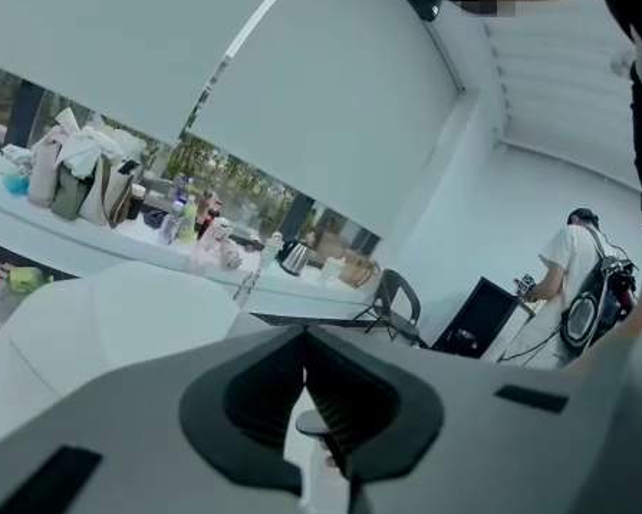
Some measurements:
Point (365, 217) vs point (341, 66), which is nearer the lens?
Point (341, 66)
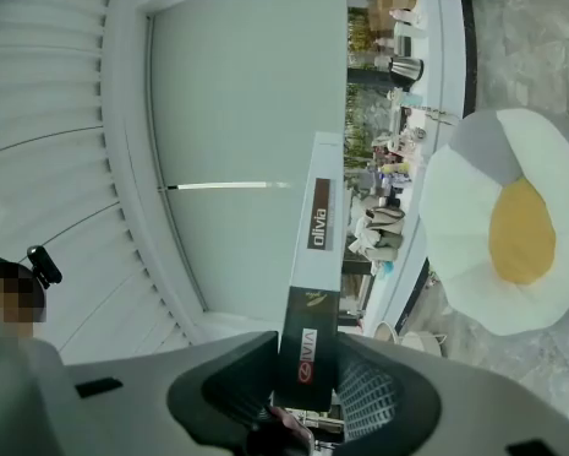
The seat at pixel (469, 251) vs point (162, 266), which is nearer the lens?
The seat at pixel (469, 251)
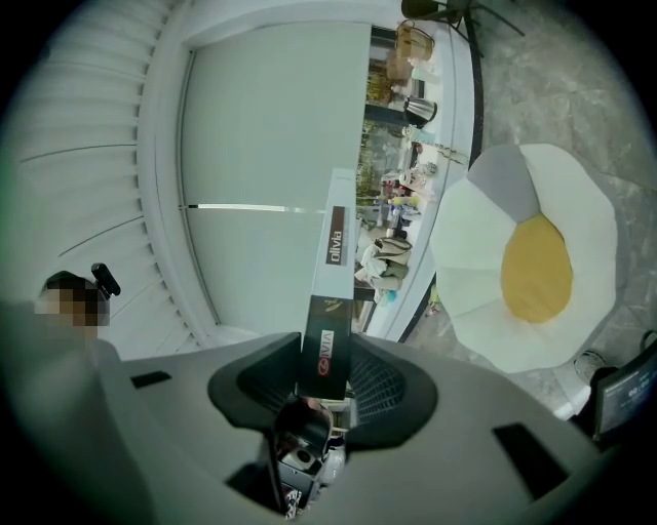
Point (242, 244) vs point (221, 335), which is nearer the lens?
Point (242, 244)
